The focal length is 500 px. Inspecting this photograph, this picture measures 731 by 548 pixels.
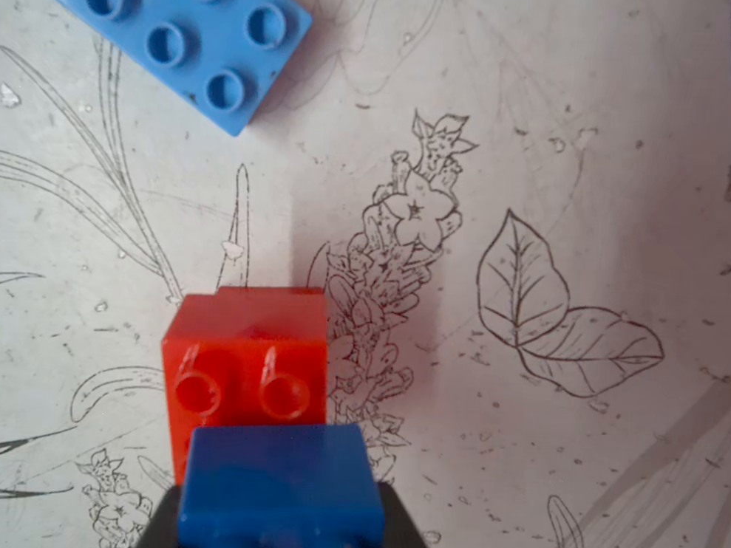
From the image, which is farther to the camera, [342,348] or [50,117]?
[342,348]

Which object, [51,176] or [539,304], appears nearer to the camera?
[51,176]

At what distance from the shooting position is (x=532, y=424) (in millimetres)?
177

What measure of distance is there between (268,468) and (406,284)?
79mm

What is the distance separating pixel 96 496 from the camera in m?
0.17

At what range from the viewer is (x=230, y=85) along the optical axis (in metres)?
0.11

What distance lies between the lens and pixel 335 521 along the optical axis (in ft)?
0.26

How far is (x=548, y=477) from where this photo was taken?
0.608 ft

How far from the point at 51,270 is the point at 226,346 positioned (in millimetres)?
86

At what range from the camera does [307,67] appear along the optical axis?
0.13 m

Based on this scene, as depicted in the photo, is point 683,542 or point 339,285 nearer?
point 339,285

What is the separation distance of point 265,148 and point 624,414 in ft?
0.45

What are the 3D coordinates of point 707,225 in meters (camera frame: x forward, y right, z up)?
(0.156, 0.092, 0.013)

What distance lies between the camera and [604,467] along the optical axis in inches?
7.30

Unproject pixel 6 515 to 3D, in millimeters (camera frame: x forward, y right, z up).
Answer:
(173, -134, -85)

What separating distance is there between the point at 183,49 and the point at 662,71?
120 millimetres

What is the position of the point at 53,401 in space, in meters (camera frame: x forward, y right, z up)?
(0.157, -0.106, -0.041)

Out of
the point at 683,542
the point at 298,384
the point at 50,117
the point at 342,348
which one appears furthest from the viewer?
the point at 683,542

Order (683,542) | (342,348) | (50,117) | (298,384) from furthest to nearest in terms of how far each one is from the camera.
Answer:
(683,542), (342,348), (50,117), (298,384)

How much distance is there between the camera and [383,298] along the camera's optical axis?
6.11 inches

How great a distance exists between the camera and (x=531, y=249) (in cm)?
15.4

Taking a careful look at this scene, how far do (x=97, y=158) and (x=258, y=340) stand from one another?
7.8 centimetres

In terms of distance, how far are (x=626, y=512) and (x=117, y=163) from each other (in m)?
0.20
